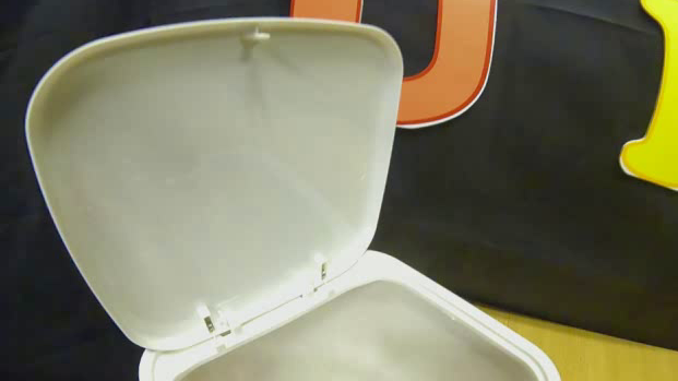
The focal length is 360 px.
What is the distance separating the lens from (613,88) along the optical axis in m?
0.276

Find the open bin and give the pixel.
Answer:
(368, 369)

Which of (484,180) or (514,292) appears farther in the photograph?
(514,292)

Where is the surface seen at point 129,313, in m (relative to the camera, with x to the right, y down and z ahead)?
(-0.108, 0.064, 0.143)

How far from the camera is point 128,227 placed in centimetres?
13.4

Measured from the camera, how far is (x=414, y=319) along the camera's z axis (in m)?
0.205

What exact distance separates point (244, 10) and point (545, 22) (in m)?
0.386

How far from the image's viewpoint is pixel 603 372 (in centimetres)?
34.8

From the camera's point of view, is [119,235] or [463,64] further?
[463,64]

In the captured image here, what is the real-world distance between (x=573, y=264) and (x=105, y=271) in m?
0.475

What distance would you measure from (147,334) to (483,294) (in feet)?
1.535

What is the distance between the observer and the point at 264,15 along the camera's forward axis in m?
0.426

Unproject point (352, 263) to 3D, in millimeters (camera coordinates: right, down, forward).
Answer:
(8, 54, 224)

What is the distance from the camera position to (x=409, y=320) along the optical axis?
0.685 feet

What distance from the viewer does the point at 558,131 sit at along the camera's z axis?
0.322m

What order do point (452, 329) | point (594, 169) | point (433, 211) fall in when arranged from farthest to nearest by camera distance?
1. point (433, 211)
2. point (594, 169)
3. point (452, 329)

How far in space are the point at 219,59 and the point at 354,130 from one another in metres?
0.085

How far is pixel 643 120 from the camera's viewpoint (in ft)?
0.877
